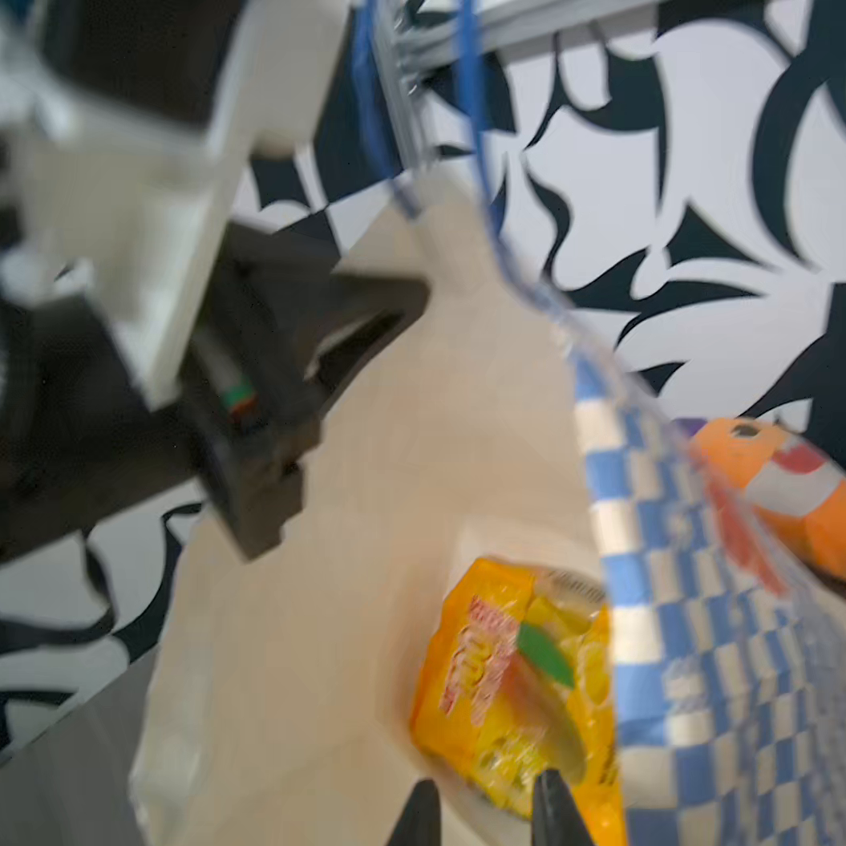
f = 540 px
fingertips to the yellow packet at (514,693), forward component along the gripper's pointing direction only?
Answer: 19.9 centimetres along the approach axis.
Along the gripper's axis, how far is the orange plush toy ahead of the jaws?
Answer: 28.9 centimetres from the fingertips.
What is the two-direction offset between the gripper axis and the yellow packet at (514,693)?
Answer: You'd move 1.1 centimetres to the right and 18.6 centimetres down.
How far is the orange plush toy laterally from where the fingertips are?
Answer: From here, 26.4 centimetres to the right.
